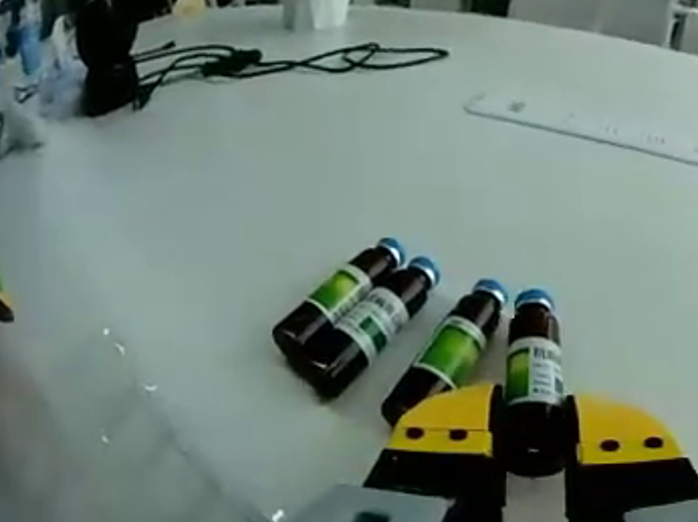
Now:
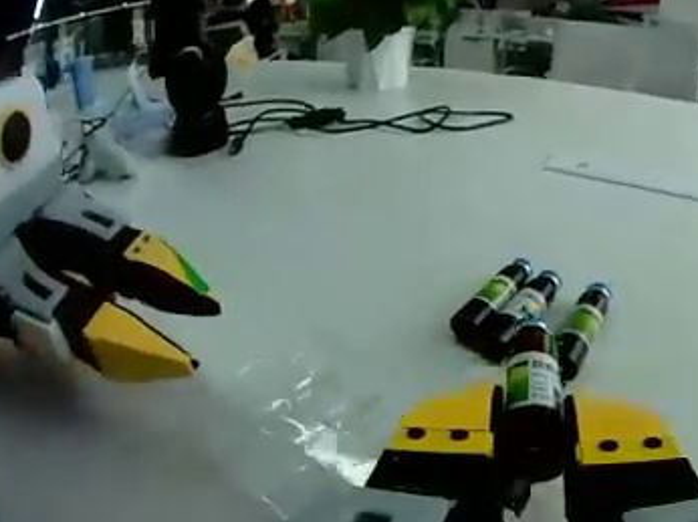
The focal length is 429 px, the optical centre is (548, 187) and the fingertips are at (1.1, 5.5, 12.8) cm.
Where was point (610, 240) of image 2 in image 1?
[551, 199]
